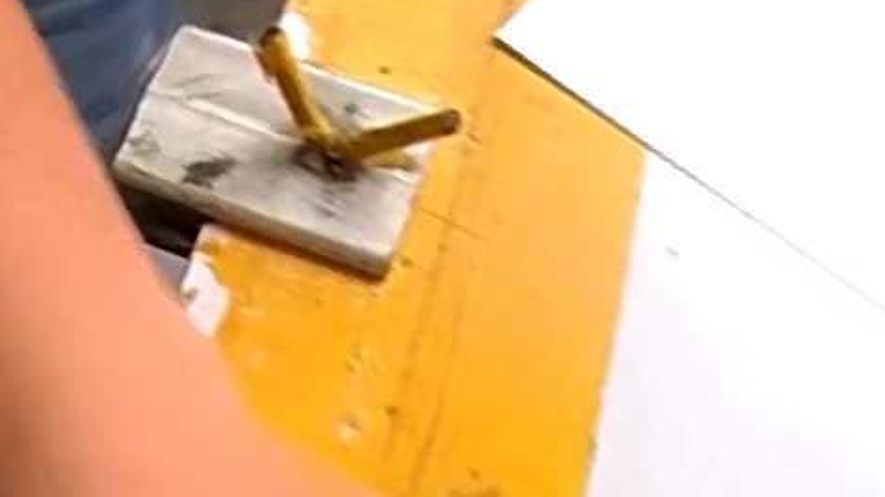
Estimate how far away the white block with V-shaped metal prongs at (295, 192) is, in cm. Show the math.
Edges: (139, 100), (416, 196)
Physical size ≈ 7.8 cm
Apparent size = √((416 − 139)² + (196 − 100)²) = 293 px
Focal length ≈ 1280 px
Depth = focal length × physical size / apparent size = 1280 × 7.8 / 293 = 34.1 cm
